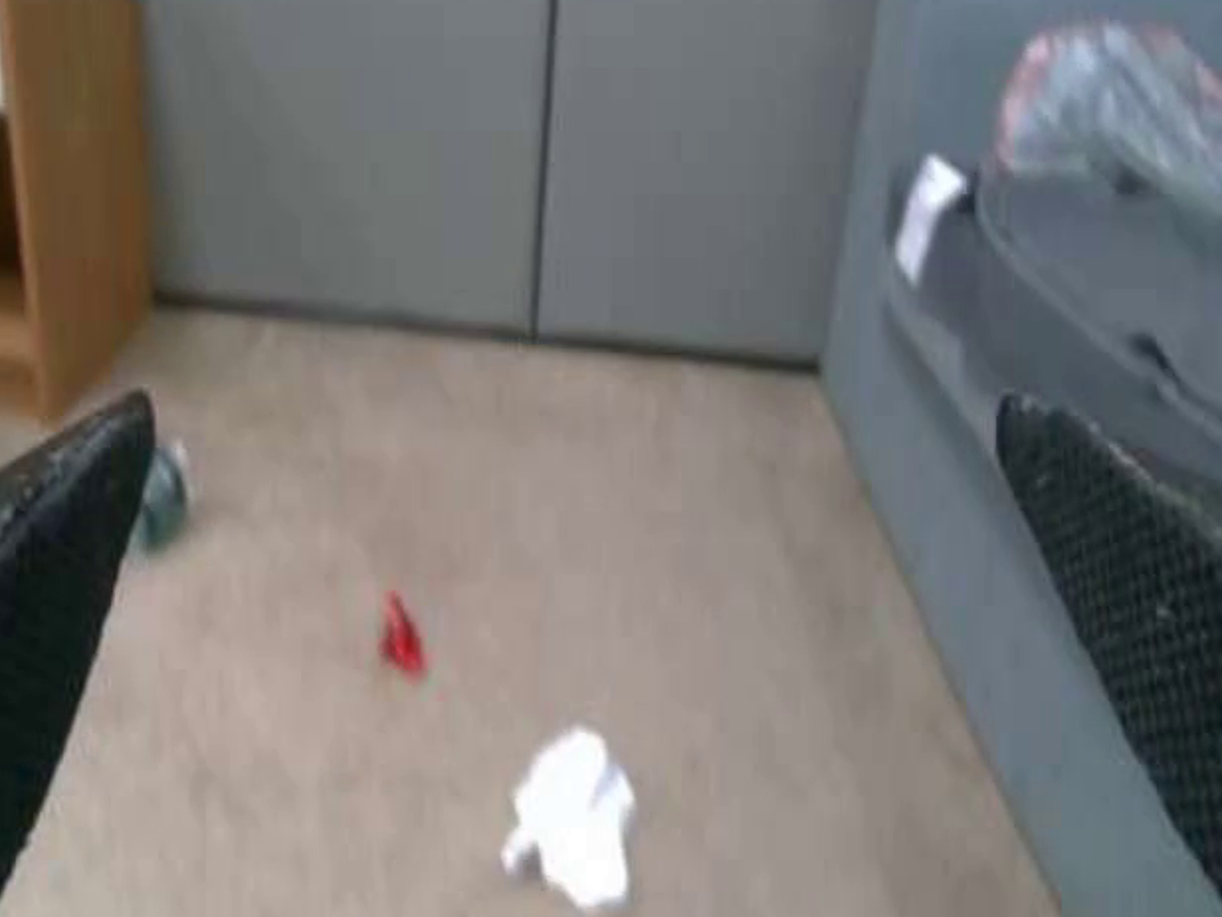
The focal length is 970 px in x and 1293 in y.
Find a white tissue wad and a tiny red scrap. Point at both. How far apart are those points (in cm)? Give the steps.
White tissue wad: at (573, 799), depth ≈ 69.9 cm
Tiny red scrap: at (403, 644), depth ≈ 86.3 cm
Difference across the image ≈ 14.8 cm
Depth difference = 86.3 - 69.9 = 16.4 cm
Total distance = √(difference across the image² + depth difference²) = √(14.8² + 16.4²) = 22.1 cm
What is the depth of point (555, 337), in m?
1.425
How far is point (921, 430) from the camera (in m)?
0.957
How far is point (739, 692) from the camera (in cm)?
85.0
